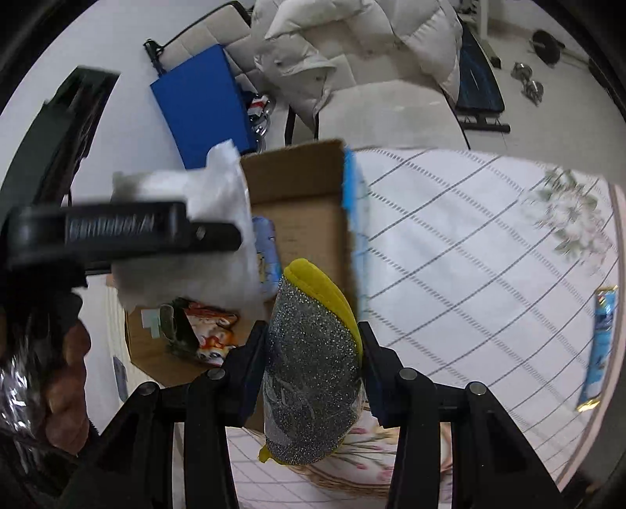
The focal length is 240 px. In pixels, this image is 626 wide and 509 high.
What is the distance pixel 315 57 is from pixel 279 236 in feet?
1.75

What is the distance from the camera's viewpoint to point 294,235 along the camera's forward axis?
0.29 meters

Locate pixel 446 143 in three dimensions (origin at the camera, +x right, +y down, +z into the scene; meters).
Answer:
(0.343, -0.305, 0.483)

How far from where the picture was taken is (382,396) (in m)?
0.07

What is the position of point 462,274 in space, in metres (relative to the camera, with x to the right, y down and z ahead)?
(0.162, 0.011, 0.221)

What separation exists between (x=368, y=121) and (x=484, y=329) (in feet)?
1.96

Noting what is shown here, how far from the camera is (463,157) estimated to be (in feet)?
0.73

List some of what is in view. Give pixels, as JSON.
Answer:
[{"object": "white pack", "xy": [218, 189]}, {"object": "blue packet", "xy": [599, 349]}]

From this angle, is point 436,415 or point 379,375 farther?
point 379,375

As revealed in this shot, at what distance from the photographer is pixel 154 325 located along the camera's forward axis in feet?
1.06

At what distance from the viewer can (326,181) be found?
0.24 metres

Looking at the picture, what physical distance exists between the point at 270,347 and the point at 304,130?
0.81m

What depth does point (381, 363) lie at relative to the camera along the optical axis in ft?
0.27

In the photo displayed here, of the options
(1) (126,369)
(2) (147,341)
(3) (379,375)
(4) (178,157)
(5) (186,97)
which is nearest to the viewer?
(3) (379,375)

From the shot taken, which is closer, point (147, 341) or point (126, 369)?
point (147, 341)

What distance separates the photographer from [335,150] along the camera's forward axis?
7.07 inches

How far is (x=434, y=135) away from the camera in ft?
1.63

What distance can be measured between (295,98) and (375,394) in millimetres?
798
